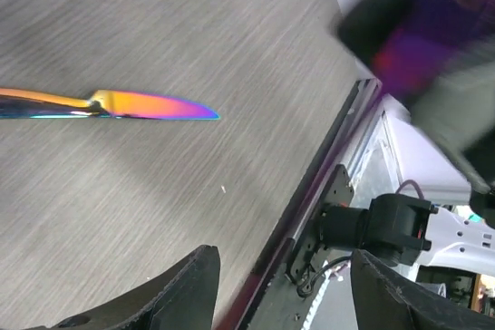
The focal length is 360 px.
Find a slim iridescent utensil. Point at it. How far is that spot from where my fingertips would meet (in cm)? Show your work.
Where the fingertips would meet: at (283, 250), depth ~ 14.9 cm
Slim iridescent utensil: at (19, 104), depth ~ 20.4 cm
Forward = object depth - fingertip depth = 20.4 - 14.9 = 5.5 cm
Right of the fingertips ~ -15.4 cm
Down from the fingertips ~ -7.8 cm
Total distance = sqrt(forward**2 + right**2 + down**2) = sqrt(5.5**2 + (-15.4)**2 + (-7.8)**2) = 18.1 cm
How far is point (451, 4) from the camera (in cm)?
9.4
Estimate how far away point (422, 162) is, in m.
0.755
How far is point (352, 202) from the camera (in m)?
0.602
